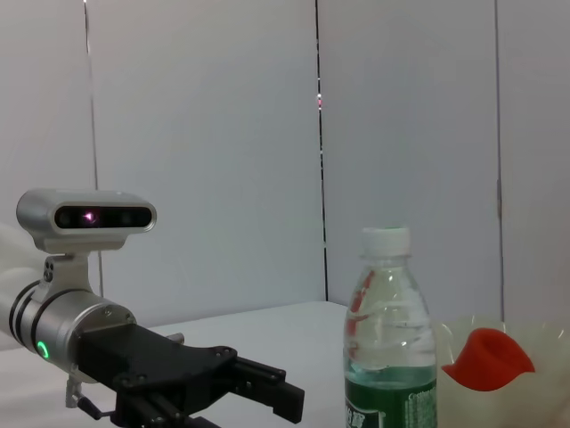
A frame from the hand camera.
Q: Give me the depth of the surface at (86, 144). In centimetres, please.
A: 81.6 cm.
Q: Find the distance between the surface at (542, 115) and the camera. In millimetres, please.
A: 604 mm.
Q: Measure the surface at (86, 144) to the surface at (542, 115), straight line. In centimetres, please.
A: 62.3 cm.
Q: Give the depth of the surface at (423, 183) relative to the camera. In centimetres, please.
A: 77.5 cm.
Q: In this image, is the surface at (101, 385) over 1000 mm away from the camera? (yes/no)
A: No.
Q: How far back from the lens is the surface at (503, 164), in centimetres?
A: 65.4 cm.
